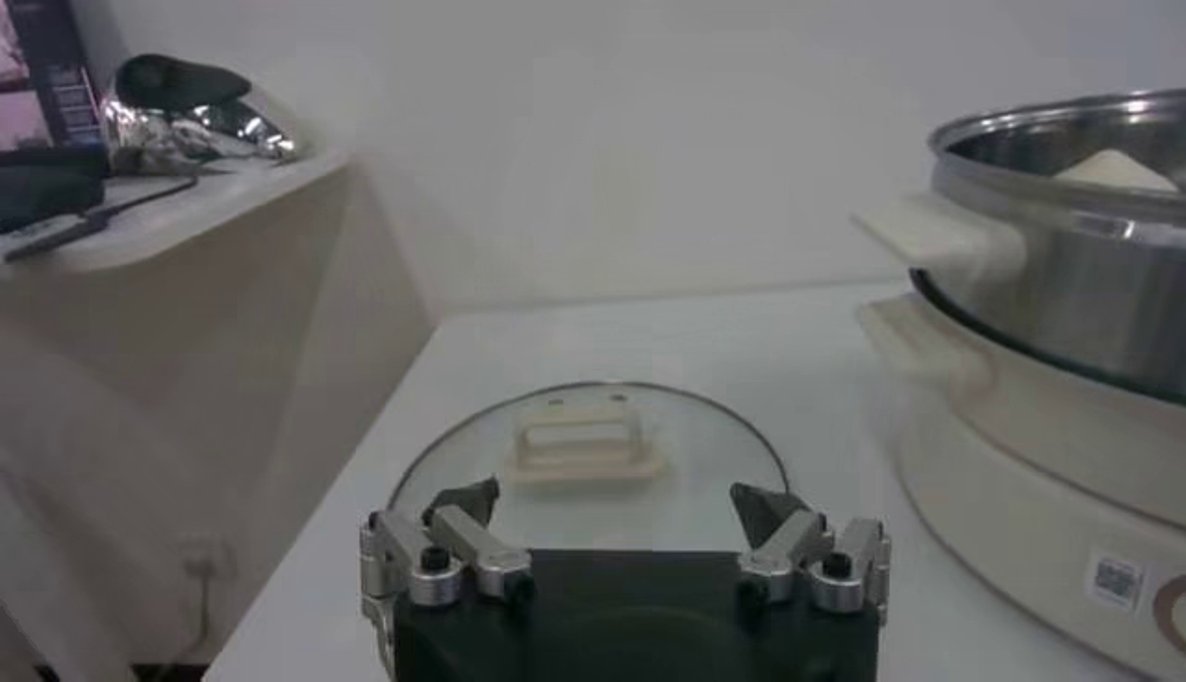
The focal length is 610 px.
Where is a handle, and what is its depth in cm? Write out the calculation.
Location: (940, 238)
Opposite edges: (874, 210), (1020, 270)
Span in the image = √((1020 − 874)² + (270 − 210)²) = 158 px
Real span ≈ 7.5 cm
Distance = focal length × real span ÷ span in the image = 610 × 7.5 ÷ 158 = 29.0 cm
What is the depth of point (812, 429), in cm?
47.1
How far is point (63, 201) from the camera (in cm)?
45.7
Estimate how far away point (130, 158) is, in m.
0.620
